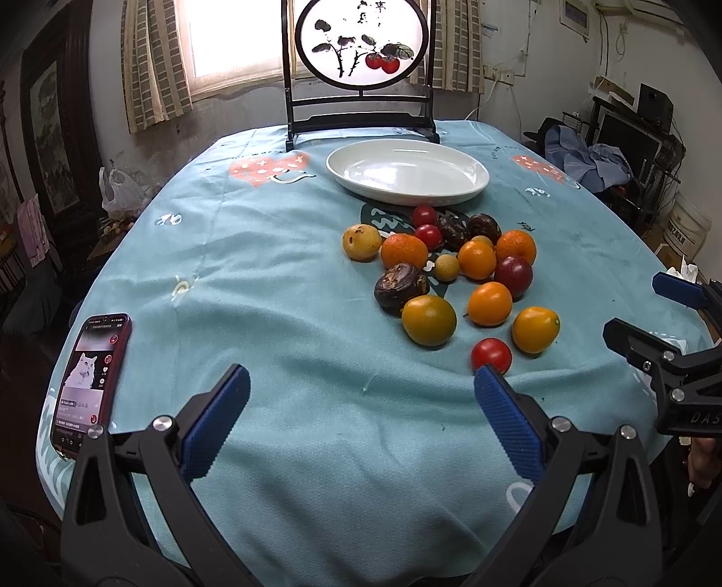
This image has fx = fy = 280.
Q1. In the actual world, the surface at (276, 127) is how far from the surface at (170, 357) (inches)?
A1. 29.6 inches

Q2. distance from camera to the surface at (170, 357) (inches)?
A2. 7.6 inches

Q3. The surface at (308, 428) is how far from the camera (inches)?
A3. 6.2 inches

Q4. What is the depth value of the surface at (276, 127) (inches)?
A4. 27.9 inches

